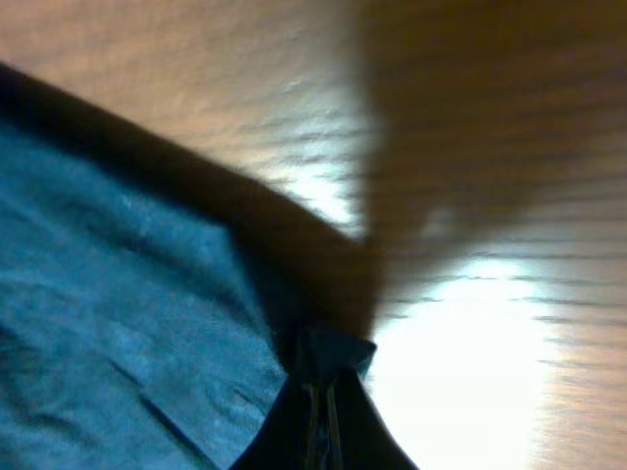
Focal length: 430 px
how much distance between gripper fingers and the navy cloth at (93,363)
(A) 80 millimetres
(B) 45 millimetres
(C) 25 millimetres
A
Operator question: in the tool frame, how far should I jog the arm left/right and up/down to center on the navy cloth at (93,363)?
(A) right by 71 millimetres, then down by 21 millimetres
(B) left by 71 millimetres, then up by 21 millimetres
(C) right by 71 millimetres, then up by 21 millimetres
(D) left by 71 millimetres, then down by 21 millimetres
D
